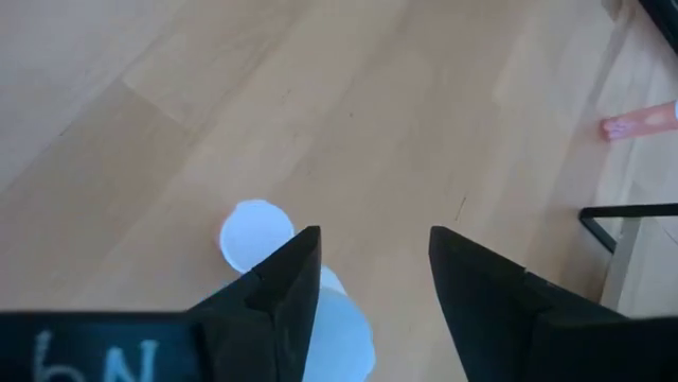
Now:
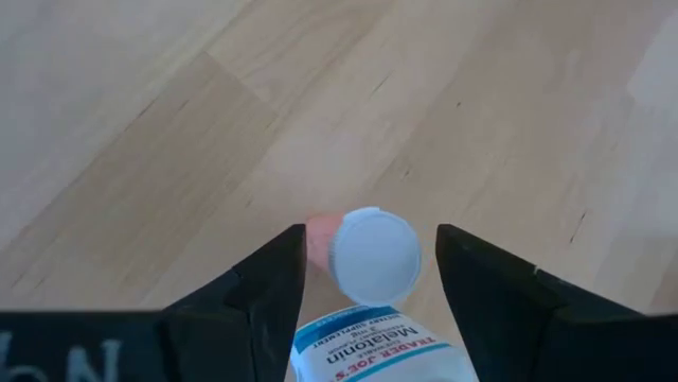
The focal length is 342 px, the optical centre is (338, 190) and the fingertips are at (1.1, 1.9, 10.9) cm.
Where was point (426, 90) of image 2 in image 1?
[323, 102]
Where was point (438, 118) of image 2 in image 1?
[334, 124]
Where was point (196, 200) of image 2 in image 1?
[121, 206]
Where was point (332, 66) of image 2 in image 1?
[237, 86]
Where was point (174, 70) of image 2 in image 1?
[92, 96]
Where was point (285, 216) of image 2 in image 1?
[204, 216]
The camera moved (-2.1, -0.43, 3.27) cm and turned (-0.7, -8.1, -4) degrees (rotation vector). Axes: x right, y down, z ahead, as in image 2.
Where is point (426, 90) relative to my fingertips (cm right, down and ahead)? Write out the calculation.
In image 1: (323, 102)
Lens distortion: small
With the camera's turn undone = (323, 102) rotated by (0.7, 8.1, 4) degrees = (378, 98)
Shift in x = 378 - 426 = -48 px
Pixels from centre = 378 - 338 = 40 px
Depth = (focal length * move right - pixels from centre * move ahead) / shift = (342 * (-2.1) - 40 * 3.27) / (-48) = (-718.2 - 130.8) / (-48) = -849 / (-48) = 17.7 cm
Right of the camera = (x - centre x) * depth / focal length = (426 - 338) * 17.7 / 342 = 4.6 cm
Down from the camera = (y - centre y) * depth / focal length = (90 - 190) * 17.7 / 342 = -5.2 cm
Offset = (right, down, depth) - fingertips = (4.6, -5.2, 17.7) - (1.1, 1.9, 10.9) = (3.5, -7.1, 6.8) cm
Would the fingertips close on that exact spot? no
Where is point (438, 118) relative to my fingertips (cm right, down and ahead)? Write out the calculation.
In image 1: (334, 124)
Lens distortion: small
With the camera's turn undone = (334, 124) rotated by (0.7, 8.1, 4) degrees = (387, 121)
Shift in x = 387 - 438 = -51 px
Pixels from centre = 387 - 338 = 49 px
Depth = (focal length * move right - pixels from centre * move ahead) / shift = (342 * (-2.1) - 49 * 3.27) / (-51) = (-718.2 - 160.23) / (-51) = -878.43 / (-51) = 17.2 cm
Right of the camera = (x - centre x) * depth / focal length = (438 - 338) * 17.2 / 342 = 5.0 cm
Down from the camera = (y - centre y) * depth / focal length = (118 - 190) * 17.2 / 342 = -3.6 cm
Offset = (right, down, depth) - fingertips = (5.0, -3.6, 17.2) - (1.1, 1.9, 10.9) = (3.9, -5.5, 6.3) cm
Would the fingertips close on that exact spot? no
